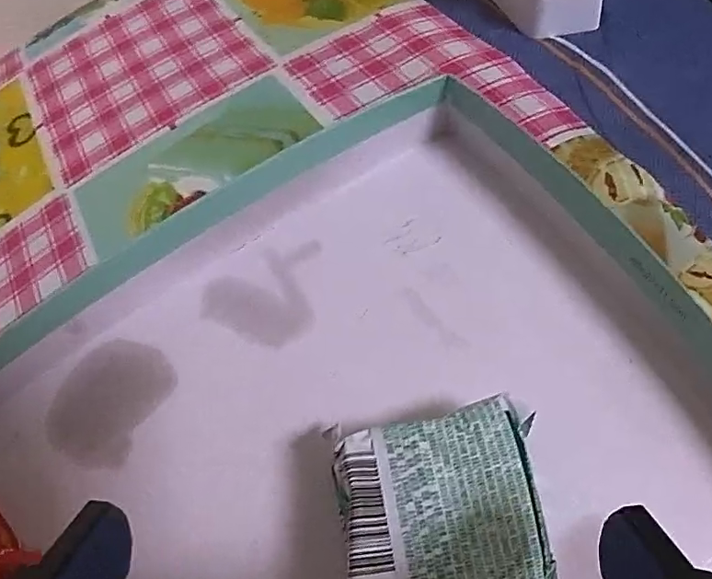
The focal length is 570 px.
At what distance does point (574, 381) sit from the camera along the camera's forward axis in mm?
175

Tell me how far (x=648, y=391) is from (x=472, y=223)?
89 millimetres

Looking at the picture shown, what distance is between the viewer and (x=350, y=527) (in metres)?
0.135

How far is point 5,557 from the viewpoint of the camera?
143mm

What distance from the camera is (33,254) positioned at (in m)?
0.236

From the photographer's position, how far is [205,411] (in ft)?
0.608

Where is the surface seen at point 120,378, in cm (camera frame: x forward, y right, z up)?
(19.6, -8.7, -3.2)

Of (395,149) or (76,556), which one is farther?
(395,149)

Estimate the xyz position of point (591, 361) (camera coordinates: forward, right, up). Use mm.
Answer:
(177, 79, -23)

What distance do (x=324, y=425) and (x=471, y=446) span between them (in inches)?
2.12

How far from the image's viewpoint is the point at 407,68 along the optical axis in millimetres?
260

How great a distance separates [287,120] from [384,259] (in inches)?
3.60

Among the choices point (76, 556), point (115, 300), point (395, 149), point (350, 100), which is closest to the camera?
point (76, 556)

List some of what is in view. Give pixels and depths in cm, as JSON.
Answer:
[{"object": "green packet", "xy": [462, 520], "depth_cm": 13.3}, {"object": "tray", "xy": [258, 171], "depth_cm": 19.9}]

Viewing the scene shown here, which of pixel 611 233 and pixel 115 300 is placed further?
pixel 115 300

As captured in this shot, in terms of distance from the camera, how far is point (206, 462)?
6.95 inches

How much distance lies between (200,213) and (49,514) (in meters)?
0.124

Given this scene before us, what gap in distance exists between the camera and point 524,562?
5.03 inches
